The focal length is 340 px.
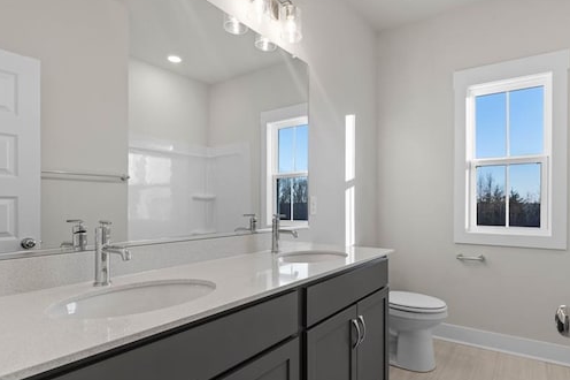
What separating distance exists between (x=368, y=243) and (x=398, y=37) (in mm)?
1833

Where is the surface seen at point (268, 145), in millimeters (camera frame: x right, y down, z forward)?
(-86, -245, 1961)

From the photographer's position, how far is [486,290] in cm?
248

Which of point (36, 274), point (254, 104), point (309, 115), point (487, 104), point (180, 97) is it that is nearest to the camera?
point (36, 274)

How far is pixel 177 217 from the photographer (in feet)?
4.94

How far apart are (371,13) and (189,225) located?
235 cm

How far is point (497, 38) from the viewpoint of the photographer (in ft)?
8.36

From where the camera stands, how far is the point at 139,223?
4.49 feet

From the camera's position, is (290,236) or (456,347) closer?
(290,236)

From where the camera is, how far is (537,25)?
2.38m

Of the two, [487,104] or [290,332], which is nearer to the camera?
[290,332]

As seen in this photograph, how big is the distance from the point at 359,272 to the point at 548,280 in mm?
1724

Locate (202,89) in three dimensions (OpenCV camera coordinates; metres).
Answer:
(-0.36, -0.45, 1.62)

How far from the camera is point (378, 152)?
3.06 meters

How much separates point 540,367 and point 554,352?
171 mm

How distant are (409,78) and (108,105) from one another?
2.46 metres

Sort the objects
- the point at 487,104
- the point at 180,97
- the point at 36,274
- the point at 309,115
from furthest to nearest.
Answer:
1. the point at 487,104
2. the point at 309,115
3. the point at 180,97
4. the point at 36,274

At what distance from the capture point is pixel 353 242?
2621 mm

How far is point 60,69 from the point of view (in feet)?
3.80

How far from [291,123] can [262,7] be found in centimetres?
62

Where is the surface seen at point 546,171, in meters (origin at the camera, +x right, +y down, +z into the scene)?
(1.92, -0.14, 2.34)

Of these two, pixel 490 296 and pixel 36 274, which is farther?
pixel 490 296

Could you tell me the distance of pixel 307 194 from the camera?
7.14 ft
